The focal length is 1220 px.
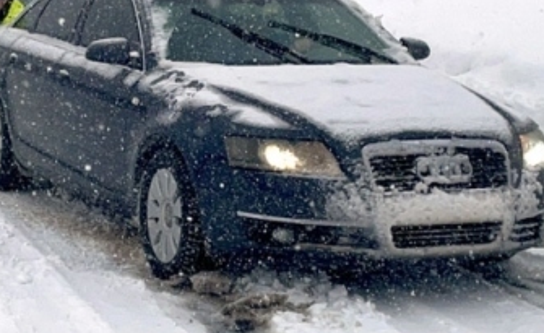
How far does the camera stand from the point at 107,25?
7.17m

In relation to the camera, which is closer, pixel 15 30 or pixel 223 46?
pixel 223 46

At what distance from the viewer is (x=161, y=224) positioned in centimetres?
601

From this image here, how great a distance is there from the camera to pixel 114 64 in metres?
6.67

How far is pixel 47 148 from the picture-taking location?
24.5 ft

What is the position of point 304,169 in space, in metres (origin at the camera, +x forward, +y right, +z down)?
(5.54, 0.15, 0.01)

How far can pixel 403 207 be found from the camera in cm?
544

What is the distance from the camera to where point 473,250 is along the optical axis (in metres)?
5.67

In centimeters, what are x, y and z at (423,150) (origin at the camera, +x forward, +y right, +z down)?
(552, 67, -7)

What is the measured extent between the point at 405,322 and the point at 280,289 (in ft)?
2.07

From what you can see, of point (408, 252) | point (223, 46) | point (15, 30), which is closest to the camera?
point (408, 252)

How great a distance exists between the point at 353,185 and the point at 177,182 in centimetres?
91

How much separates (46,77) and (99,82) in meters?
0.83

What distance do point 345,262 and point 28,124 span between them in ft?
9.85

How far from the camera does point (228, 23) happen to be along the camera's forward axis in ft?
22.1

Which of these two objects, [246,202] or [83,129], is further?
[83,129]

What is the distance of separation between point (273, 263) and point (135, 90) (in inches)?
51.8

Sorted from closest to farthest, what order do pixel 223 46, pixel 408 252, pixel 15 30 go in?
pixel 408 252 → pixel 223 46 → pixel 15 30

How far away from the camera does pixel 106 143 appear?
6.64m

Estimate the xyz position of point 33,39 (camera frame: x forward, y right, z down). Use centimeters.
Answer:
(805, -160, -85)

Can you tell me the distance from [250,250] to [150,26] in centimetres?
167

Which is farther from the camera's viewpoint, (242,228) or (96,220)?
(96,220)

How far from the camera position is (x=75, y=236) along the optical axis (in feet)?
22.9
